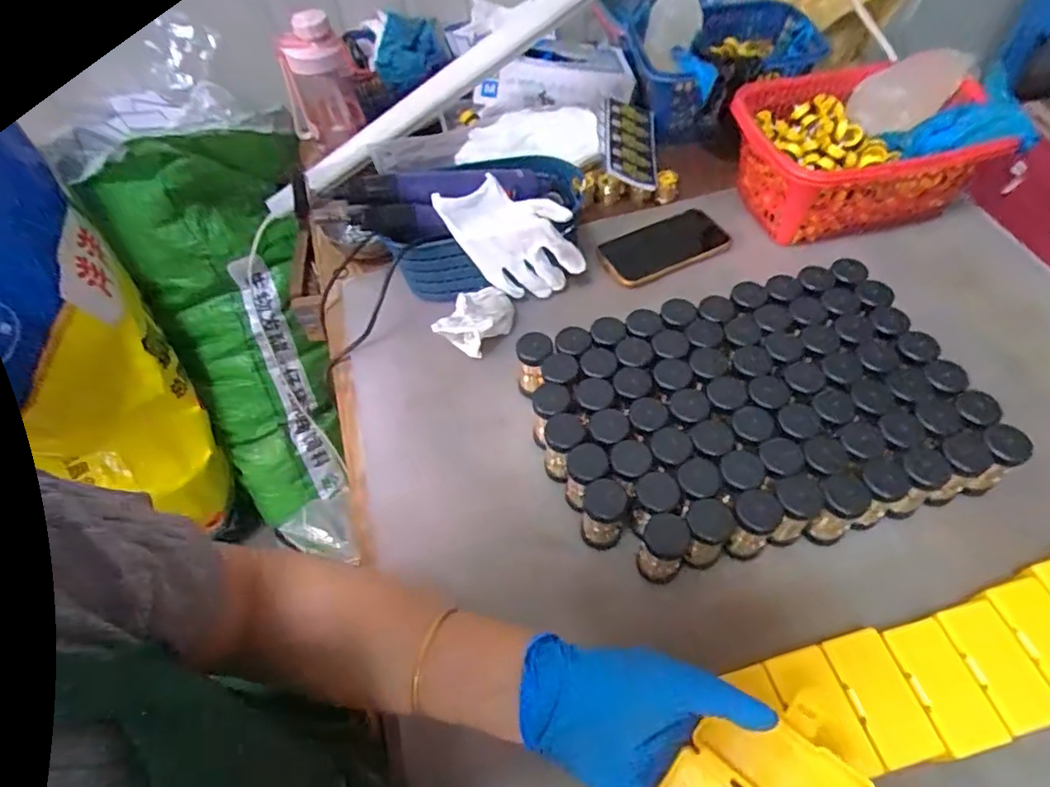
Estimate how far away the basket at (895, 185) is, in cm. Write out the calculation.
Opposite edges: (736, 183), (1018, 140)
True size ≈ 33.9 cm
Apparent size = sqrt((1018 - 736)^2 + (183 - 140)^2) = 285 px
Focal length ≈ 590 px
Depth = focal length * true size / apparent size = 590 * 33.9 / 285 = 70.2 cm
